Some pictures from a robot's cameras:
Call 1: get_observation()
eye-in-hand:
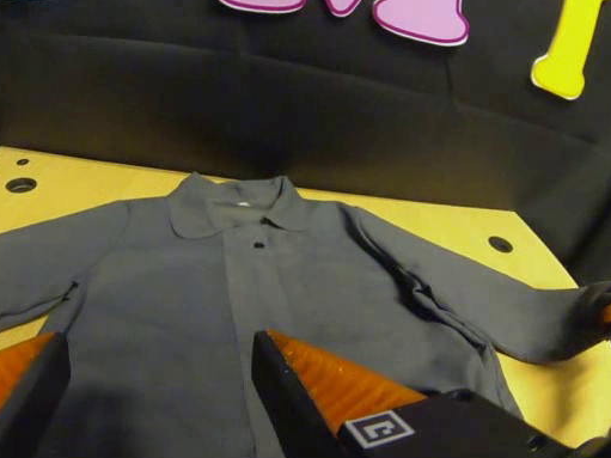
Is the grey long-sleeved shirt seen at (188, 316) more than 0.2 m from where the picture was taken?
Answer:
yes
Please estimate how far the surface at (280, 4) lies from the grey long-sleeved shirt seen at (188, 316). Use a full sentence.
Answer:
In the real scene, the surface at (280, 4) and the grey long-sleeved shirt seen at (188, 316) are separated by 0.426 m, point to point.
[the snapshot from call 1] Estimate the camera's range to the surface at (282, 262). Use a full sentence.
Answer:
The distance from the camera to the surface at (282, 262) is 0.479 m.
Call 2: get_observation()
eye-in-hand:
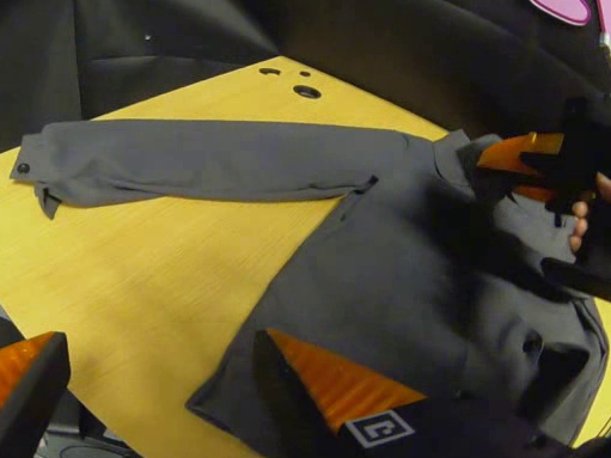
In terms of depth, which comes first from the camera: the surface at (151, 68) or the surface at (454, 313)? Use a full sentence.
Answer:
Between the surface at (151, 68) and the surface at (454, 313), the one that comes first in depth is the surface at (454, 313).
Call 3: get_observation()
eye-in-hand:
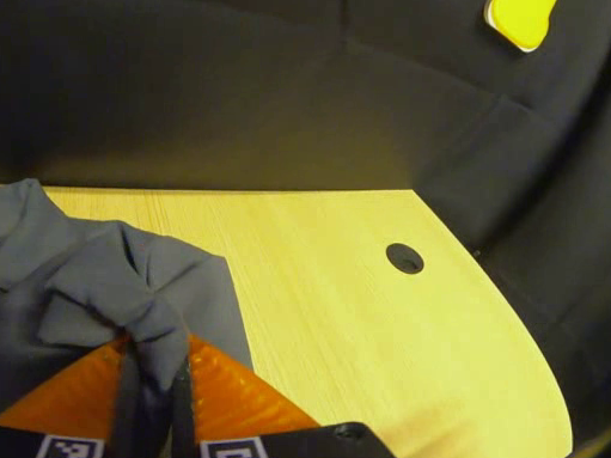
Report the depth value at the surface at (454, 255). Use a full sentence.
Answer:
The surface at (454, 255) is at a depth of 0.555 m.
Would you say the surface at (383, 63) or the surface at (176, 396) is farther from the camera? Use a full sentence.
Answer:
Of the surface at (383, 63) and the surface at (176, 396), the camera is farther from the surface at (383, 63).
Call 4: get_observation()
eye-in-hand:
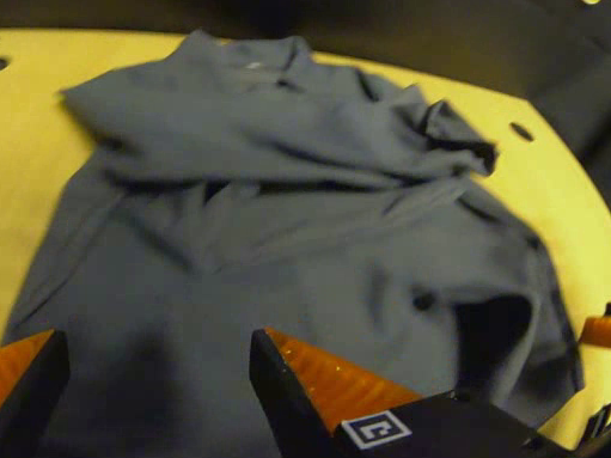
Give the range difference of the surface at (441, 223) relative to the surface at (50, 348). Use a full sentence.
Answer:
Subtracting the depth of the surface at (50, 348) from that of the surface at (441, 223) gives 0.218 m.
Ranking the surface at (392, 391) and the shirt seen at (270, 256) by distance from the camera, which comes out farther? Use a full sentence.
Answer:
Of the surface at (392, 391) and the shirt seen at (270, 256), the one with the larger depth is the shirt seen at (270, 256).
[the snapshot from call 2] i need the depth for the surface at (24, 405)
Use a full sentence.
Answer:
The photo places the surface at (24, 405) at a depth of 0.080 m.
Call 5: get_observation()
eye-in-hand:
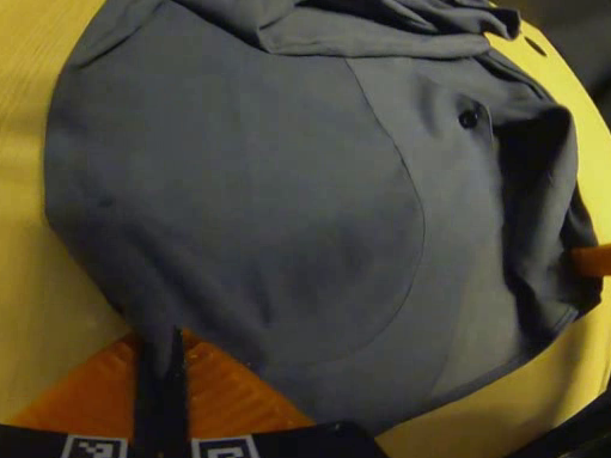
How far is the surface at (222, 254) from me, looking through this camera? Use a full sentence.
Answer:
From where the picture was taken, the surface at (222, 254) is about 0.155 m away.
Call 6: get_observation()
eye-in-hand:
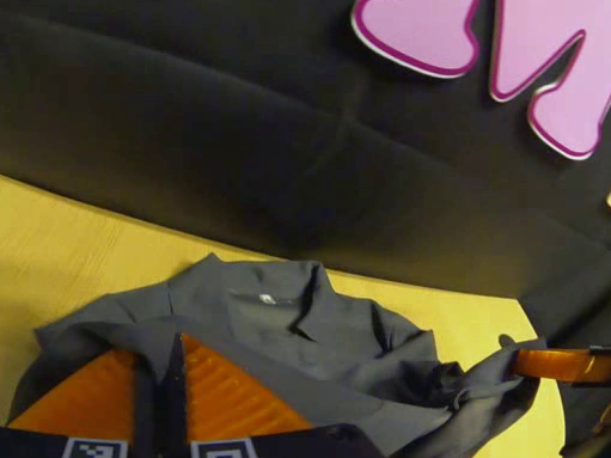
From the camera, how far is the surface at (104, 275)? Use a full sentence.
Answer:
From where the picture was taken, the surface at (104, 275) is about 0.361 m away.
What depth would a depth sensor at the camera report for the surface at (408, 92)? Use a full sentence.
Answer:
The estimated depth of the surface at (408, 92) from the camera is 0.298 m.
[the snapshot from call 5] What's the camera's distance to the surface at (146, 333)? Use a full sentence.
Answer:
The surface at (146, 333) sits 0.130 m from the camera.
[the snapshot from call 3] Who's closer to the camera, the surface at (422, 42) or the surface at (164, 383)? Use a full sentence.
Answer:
Of the surface at (422, 42) and the surface at (164, 383), the camera is closer to the surface at (164, 383).
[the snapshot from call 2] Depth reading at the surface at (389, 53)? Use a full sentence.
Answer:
The surface at (389, 53) has a depth from the camera of 0.645 m.
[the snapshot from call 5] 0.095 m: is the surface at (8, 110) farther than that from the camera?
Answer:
yes
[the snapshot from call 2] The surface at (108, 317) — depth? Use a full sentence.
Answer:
Looking through the camera, the surface at (108, 317) is about 0.268 m away.
